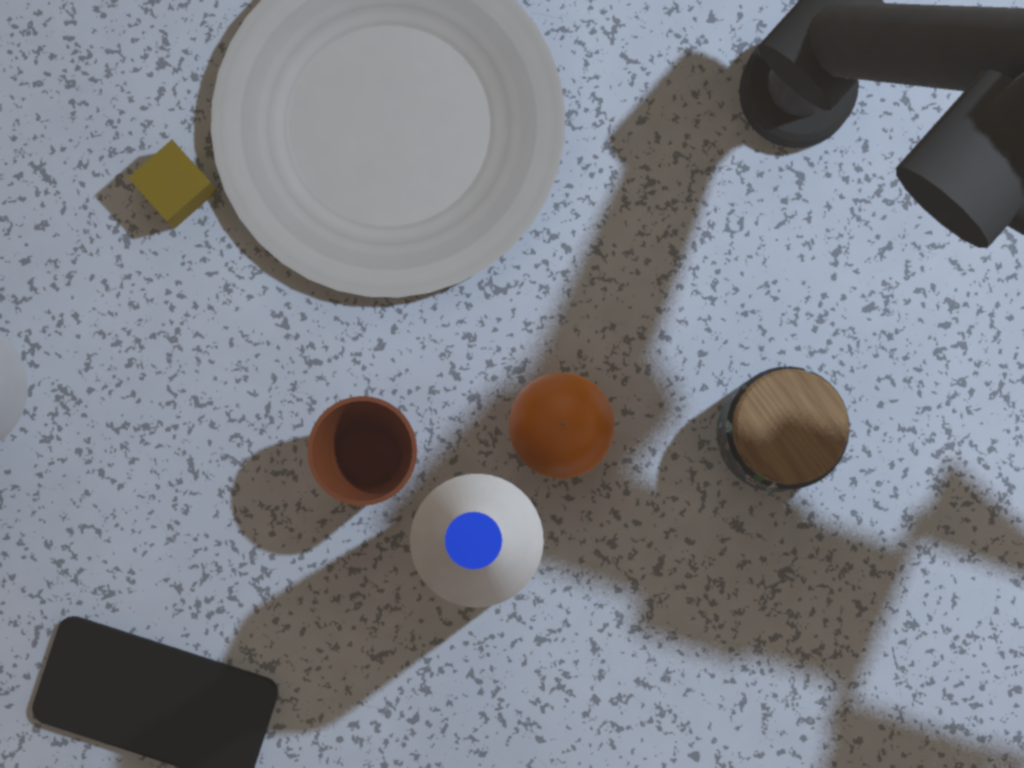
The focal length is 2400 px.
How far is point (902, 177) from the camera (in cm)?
112.6
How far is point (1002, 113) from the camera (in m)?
1.089
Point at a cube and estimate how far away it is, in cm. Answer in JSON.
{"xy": [173, 184], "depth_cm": 152.6}
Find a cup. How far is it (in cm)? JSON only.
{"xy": [362, 450], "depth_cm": 154.9}
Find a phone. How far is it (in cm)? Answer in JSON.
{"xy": [153, 698], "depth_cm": 153.4}
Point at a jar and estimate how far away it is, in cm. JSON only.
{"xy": [783, 429], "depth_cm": 145.7}
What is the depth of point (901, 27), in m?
1.255
